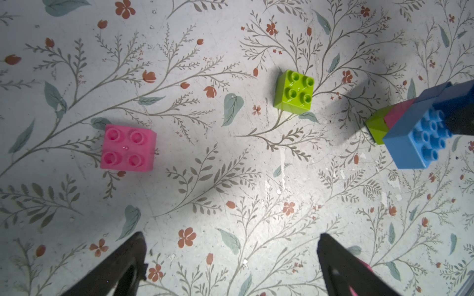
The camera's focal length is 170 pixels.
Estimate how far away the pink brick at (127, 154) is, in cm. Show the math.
True size ≈ 3.1 cm
Edges: (126, 170), (131, 127)
Apparent size = √((131 - 126)² + (170 - 127)²) = 43 px
Distance = focal length · true size / apparent size = 170 · 3.1 / 43 = 12.3 cm
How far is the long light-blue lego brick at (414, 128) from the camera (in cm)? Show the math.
True size ≈ 4.8 cm
Edges: (405, 111), (431, 162)
Apparent size = √((431 - 405)² + (162 - 111)²) = 57 px
Distance = focal length · true size / apparent size = 170 · 4.8 / 57 = 14.3 cm
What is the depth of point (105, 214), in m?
0.14
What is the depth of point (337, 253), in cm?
7.9
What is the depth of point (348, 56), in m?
0.20
